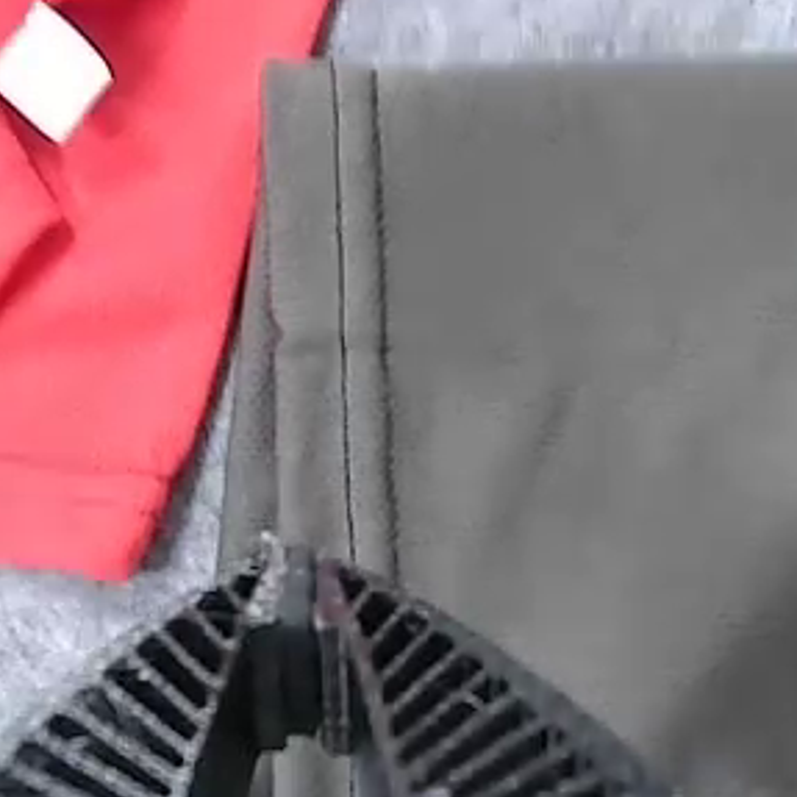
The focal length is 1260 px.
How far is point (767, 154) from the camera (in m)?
0.205
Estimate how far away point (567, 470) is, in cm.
20.0
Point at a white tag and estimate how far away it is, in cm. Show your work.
Pixel: (45, 73)
Endpoints: (7, 39), (90, 105)
Apparent size = sqrt((90 - 7)^2 + (105 - 39)^2) = 106 px
Real size ≈ 1.7 cm
Distance = focal length * real size / apparent size = 1260 * 1.7 / 106 = 20.2 cm
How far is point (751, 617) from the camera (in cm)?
19.1
